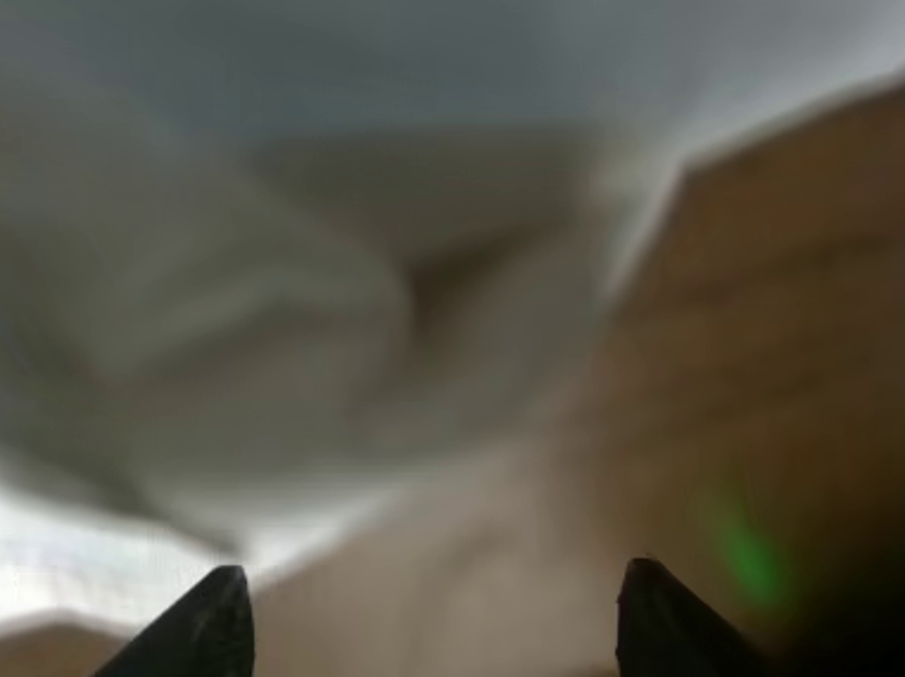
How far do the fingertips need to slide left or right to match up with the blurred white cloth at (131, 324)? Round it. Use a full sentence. With respect to the gripper tips, the lateral displacement of the blurred white cloth at (131, 324) is 4 centimeters left.
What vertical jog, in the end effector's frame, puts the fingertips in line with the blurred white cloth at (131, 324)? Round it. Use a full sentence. The up/down move of the end effector in its own frame that lines it up with the blurred white cloth at (131, 324) is 3 centimeters up.
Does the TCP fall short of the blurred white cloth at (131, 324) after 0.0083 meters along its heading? yes
